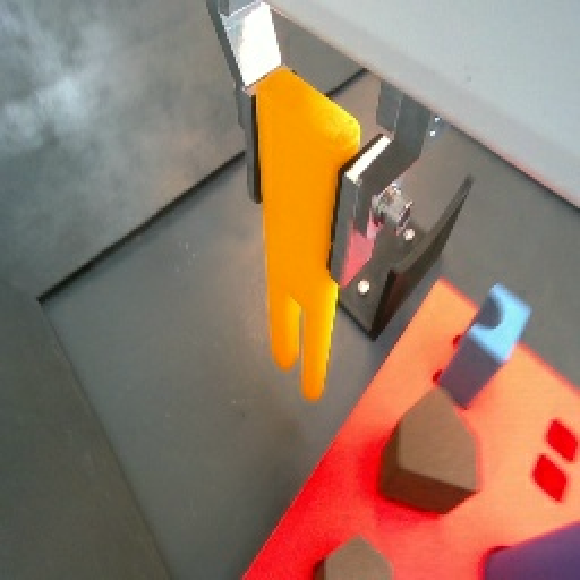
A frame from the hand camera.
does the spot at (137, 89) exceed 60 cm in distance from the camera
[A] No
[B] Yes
[A] No
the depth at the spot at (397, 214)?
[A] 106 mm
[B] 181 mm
[A] 106 mm
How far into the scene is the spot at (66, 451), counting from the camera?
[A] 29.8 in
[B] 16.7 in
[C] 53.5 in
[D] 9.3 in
[D] 9.3 in
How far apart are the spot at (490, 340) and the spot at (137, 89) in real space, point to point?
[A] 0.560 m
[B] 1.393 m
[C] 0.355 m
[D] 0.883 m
[C] 0.355 m
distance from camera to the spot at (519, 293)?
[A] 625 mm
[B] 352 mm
[B] 352 mm
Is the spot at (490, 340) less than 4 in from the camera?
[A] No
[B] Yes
[A] No
